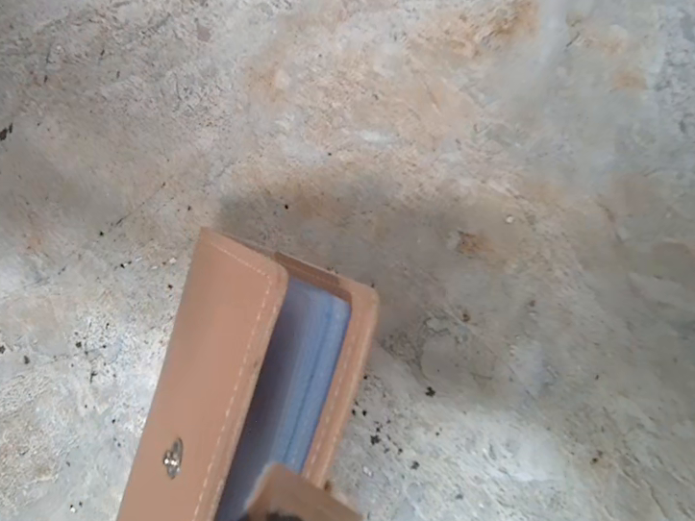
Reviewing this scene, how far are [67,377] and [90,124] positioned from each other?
85mm

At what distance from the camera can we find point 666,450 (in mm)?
183

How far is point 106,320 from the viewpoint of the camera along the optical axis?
0.724 ft

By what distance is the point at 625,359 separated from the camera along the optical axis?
0.607ft

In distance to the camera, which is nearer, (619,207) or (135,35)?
(619,207)

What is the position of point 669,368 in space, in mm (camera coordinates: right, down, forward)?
(81, 25, 183)

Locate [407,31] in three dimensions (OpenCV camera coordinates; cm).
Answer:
(1.7, -6.7, 20.1)

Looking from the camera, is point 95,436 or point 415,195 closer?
point 415,195

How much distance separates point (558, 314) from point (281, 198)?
87 millimetres

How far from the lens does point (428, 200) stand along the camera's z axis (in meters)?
0.198

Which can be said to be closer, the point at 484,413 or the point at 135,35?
the point at 484,413

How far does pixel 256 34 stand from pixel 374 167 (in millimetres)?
61

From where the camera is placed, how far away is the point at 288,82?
0.688ft

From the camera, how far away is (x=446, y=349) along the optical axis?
7.68 inches

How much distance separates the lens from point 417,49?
0.657ft

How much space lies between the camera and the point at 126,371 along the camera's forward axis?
21.8 centimetres

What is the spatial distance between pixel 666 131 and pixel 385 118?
76 millimetres

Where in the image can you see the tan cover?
(203,447)
